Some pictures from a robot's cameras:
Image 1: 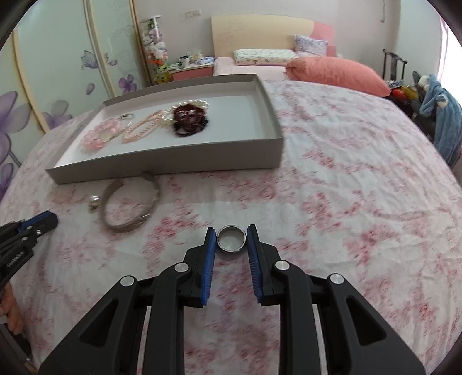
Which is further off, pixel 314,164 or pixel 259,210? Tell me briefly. Looks like pixel 314,164.
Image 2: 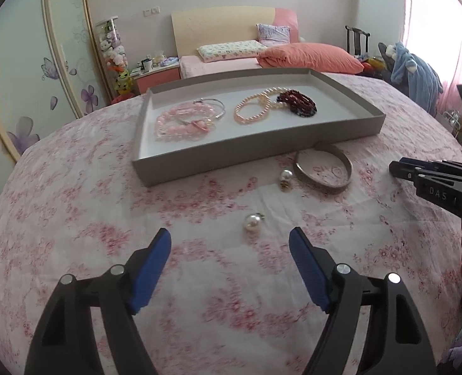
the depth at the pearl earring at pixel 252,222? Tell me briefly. 0.143 meters.
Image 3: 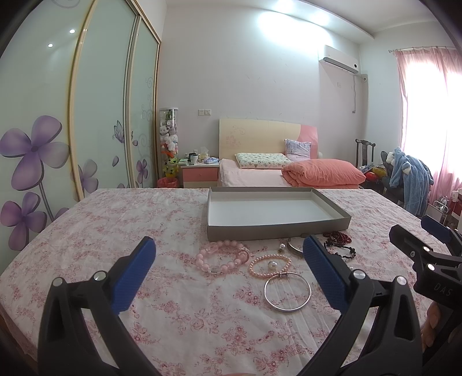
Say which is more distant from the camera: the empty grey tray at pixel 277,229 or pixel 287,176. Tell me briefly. Pixel 287,176 is farther.
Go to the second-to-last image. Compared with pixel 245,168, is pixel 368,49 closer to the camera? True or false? False
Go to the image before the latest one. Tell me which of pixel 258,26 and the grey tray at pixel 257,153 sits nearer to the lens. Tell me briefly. The grey tray at pixel 257,153 is closest.
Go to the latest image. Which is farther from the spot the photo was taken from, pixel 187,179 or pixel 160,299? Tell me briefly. Pixel 187,179 is further.
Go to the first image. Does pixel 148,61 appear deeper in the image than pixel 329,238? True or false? True
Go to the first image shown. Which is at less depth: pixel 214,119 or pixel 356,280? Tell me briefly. Pixel 356,280 is in front.
